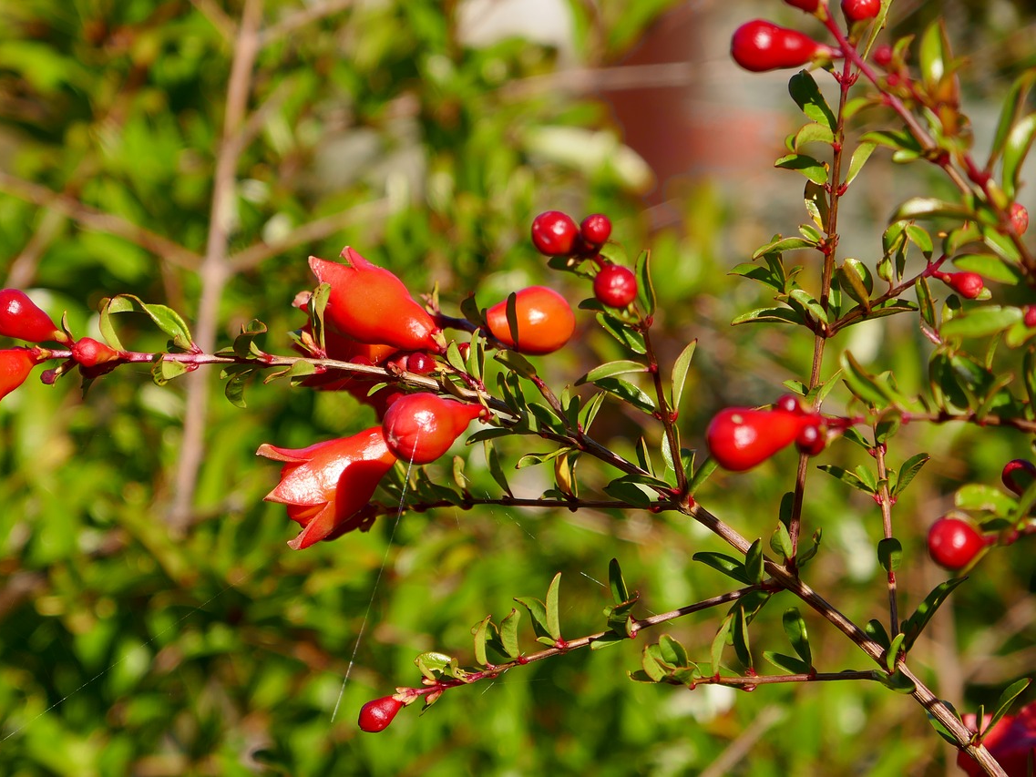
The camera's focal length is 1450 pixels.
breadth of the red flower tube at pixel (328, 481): 0.02 m
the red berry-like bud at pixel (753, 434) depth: 0.30 m
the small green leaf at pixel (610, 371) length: 0.02 m
